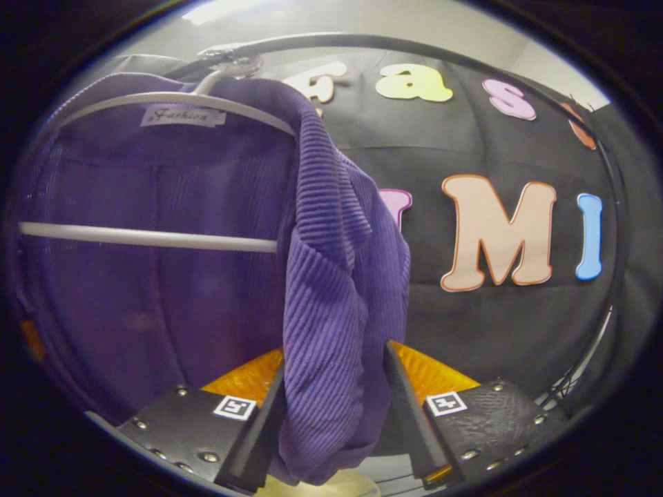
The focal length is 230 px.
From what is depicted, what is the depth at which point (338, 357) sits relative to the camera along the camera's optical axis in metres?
0.100

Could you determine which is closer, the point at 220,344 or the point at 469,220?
the point at 220,344

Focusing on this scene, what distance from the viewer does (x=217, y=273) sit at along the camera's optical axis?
0.121m

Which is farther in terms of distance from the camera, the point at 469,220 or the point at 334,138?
the point at 334,138

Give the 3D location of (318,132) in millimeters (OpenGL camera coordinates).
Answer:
(-8, 79, -115)

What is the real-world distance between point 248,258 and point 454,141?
1.847ft

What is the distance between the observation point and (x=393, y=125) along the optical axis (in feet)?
1.582

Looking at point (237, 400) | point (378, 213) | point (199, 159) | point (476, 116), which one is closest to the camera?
point (237, 400)

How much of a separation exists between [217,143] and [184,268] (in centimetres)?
9.4

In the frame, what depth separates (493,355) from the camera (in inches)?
16.51

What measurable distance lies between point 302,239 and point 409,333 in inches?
20.14

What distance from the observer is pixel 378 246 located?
0.642 ft

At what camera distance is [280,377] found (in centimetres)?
9.2

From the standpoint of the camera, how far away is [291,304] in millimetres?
107

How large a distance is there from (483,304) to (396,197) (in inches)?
15.12

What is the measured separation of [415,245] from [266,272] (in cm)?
42.9

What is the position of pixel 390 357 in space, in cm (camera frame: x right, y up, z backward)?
(3.6, -7.6, -11.6)

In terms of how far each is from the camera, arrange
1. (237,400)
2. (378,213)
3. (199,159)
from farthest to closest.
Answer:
(378,213), (199,159), (237,400)

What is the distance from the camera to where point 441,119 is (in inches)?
17.25

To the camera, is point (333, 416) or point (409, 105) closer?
point (333, 416)

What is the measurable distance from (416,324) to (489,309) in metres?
0.204

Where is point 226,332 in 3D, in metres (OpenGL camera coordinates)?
(-0.070, -0.063, -0.125)

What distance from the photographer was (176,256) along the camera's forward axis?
10.5 centimetres
